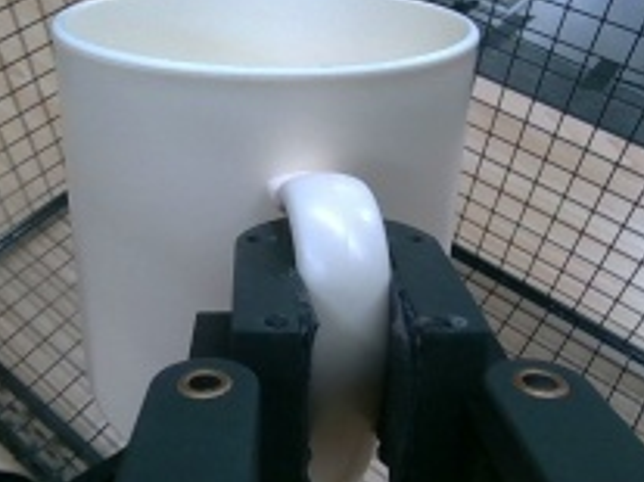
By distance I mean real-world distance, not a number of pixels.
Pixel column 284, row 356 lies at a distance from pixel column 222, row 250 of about 3 cm.
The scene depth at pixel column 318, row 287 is 8 cm.
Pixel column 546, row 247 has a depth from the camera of 35 cm.
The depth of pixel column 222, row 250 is 10 cm.
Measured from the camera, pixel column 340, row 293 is 8 cm away.
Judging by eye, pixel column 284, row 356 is 7 cm from the camera.
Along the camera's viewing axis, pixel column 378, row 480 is 27 cm out.
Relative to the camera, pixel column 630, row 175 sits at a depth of 39 cm.
